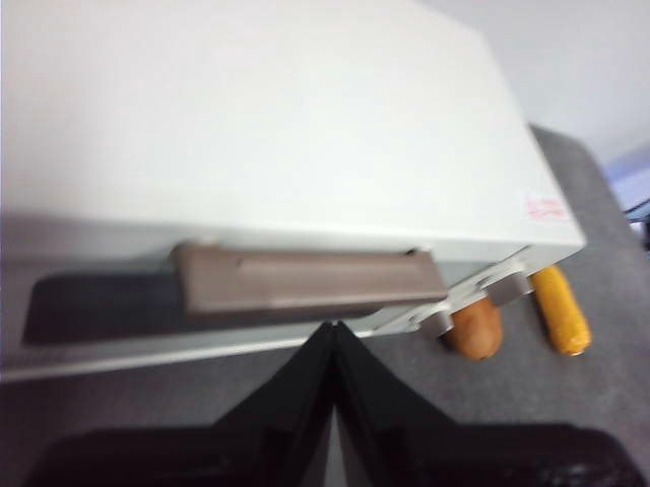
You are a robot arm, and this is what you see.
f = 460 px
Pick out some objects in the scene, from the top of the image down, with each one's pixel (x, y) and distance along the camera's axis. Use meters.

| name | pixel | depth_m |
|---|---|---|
| yellow corn toy | [570, 333] | 0.581 |
| orange-brown toy food | [476, 334] | 0.458 |

